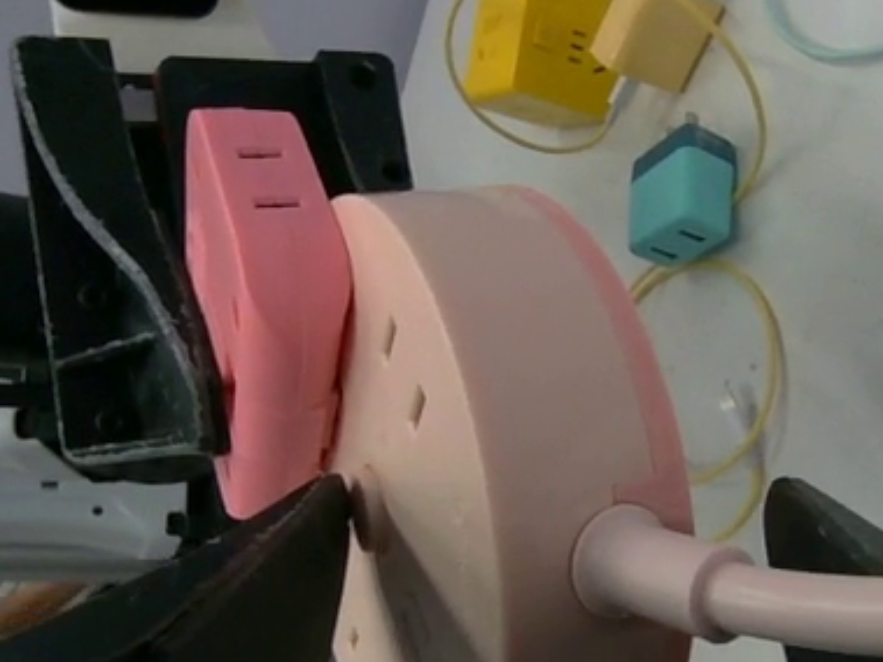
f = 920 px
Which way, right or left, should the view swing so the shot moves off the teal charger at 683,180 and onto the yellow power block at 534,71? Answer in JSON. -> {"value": "left"}
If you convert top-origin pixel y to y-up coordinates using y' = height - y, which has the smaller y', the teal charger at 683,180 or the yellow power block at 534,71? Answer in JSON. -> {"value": "the teal charger"}
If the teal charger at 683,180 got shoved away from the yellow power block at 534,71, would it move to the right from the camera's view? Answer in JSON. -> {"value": "yes"}
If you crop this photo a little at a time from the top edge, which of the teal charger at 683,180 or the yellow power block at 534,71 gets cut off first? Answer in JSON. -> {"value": "the yellow power block"}
